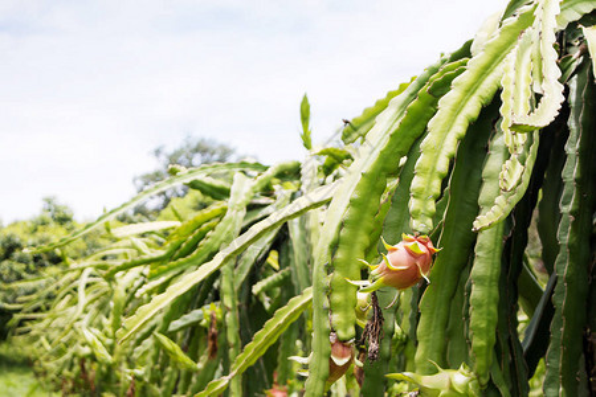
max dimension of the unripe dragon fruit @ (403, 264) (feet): 0.4
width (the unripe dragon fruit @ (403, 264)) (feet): 0.2
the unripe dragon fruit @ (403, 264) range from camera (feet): 4.0
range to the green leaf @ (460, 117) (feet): 4.5
